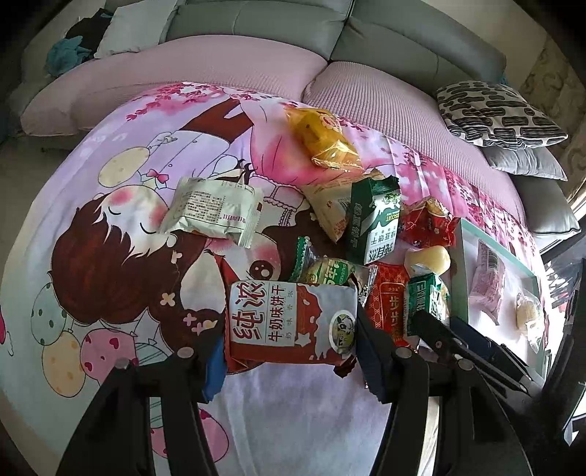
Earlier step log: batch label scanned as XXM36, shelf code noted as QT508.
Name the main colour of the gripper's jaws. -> Black
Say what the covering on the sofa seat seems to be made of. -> Ribbed fabric
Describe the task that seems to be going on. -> A gripper is picking up or moving packaged snacks on a table, possibly sorting them into a tray.
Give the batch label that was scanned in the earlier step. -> The batch label scanned was XXM36.
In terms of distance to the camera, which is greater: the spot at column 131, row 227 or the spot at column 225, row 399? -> The spot at column 131, row 227
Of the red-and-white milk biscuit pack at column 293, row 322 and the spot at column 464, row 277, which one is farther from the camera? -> The spot at column 464, row 277
